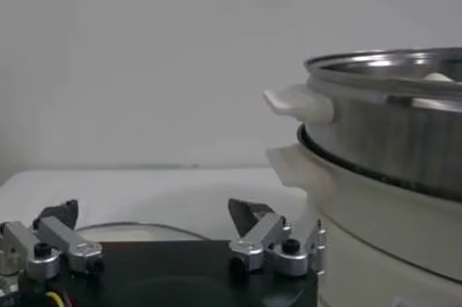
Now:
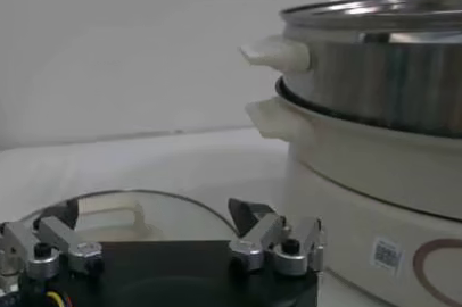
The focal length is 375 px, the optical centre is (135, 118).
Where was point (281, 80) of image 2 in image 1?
[303, 128]
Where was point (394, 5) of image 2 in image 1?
[418, 60]
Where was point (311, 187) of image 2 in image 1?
[329, 238]
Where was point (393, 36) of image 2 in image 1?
[416, 101]
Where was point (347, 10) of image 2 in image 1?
[371, 62]
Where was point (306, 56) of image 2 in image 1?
[331, 111]
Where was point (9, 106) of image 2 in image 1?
[31, 130]
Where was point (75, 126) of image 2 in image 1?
[94, 154]
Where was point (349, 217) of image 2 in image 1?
[368, 274]
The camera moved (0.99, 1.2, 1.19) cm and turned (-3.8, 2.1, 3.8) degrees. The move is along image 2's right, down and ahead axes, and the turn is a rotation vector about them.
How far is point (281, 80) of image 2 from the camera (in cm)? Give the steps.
Same point in image 1: (303, 128)
Lens distortion: small
With the camera's turn undone = (303, 128) rotated by (3.8, -2.1, -3.8) degrees = (286, 93)
Disparity in y = 93 - 80 = 13 px
Pixels from centre = 93 - 118 = -25 px
Depth = (focal length * move down - pixels from centre * move ahead) / disparity = (375 * 1.2 - (-25) * 1.19) / 13 = (450 - (-29.75)) / 13 = 479.75 / 13 = 36.9 cm
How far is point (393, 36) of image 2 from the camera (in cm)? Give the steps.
Same point in image 1: (416, 101)
Lens distortion: small
With the camera's turn undone = (416, 101) rotated by (3.8, -2.1, -3.8) degrees = (394, 59)
Disparity in y = 59 - 36 = 23 px
Pixels from centre = 59 - 118 = -59 px
Depth = (focal length * move down - pixels from centre * move ahead) / disparity = (375 * 1.2 - (-59) * 1.19) / 23 = (450 - (-70.21)) / 23 = 520.21 / 23 = 22.6 cm
